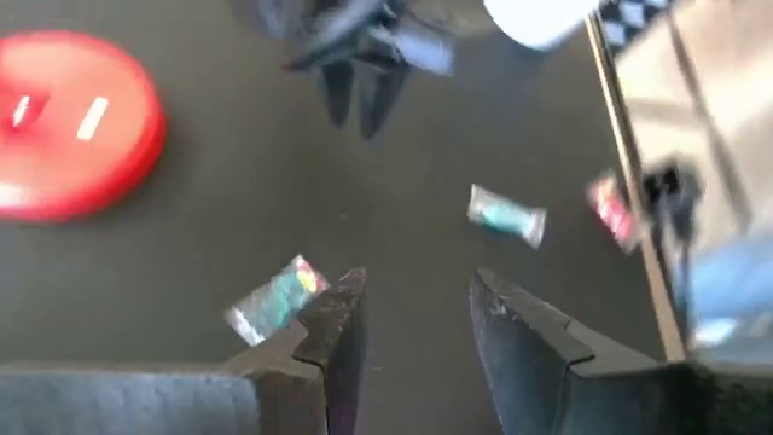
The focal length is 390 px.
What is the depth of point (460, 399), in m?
0.314
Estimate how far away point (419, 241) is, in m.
0.356
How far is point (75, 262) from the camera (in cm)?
28.1
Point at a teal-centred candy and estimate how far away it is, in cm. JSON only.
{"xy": [507, 218], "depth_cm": 38.6}
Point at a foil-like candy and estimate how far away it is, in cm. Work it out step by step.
Position in the image: (277, 297)
Edge pixels: (237, 333), (316, 271)
Size in the image = √((316 - 237)² + (333 - 271)²) = 100 px
Physical size ≈ 7.5 cm
Distance from the camera = focal length · physical size / size in the image = 390 · 7.5 / 100 = 29.2 cm
